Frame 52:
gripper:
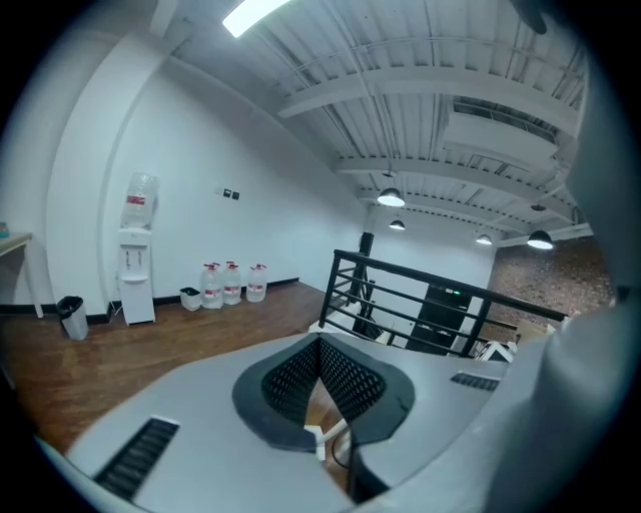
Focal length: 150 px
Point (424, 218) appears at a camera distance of 14.7 ft.
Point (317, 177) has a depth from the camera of 9.2 ft.
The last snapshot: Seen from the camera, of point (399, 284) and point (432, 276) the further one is point (399, 284).
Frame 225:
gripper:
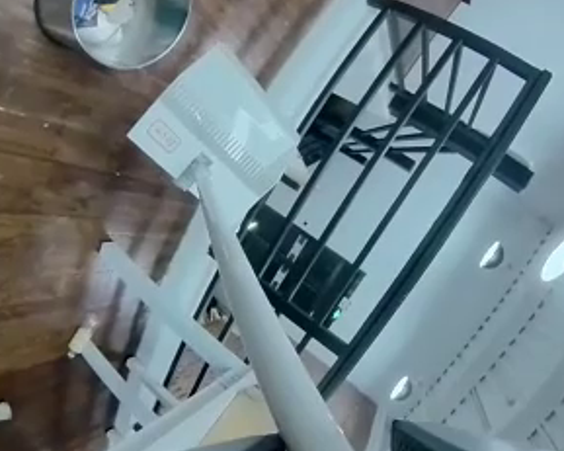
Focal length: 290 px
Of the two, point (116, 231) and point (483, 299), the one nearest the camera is point (116, 231).
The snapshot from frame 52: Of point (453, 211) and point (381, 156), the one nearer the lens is point (381, 156).
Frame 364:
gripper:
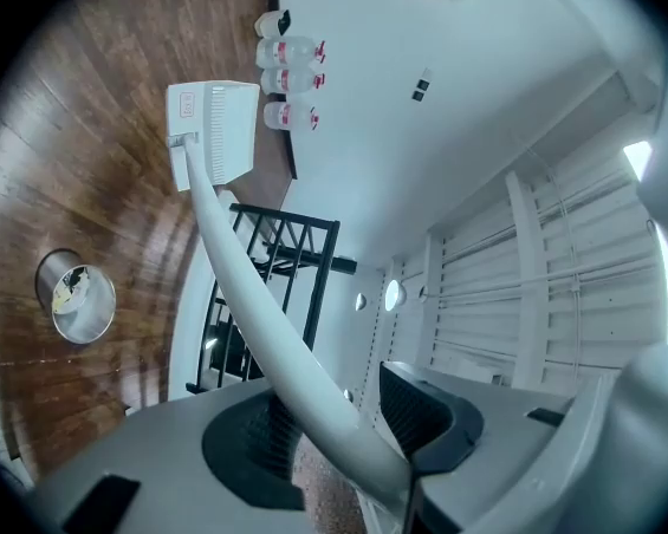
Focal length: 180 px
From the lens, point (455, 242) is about 8.7 ft away.
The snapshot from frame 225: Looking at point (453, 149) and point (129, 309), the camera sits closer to point (129, 309).
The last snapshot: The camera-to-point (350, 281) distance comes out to 17.9 ft.
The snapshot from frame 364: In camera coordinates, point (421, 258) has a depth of 12.7 ft.
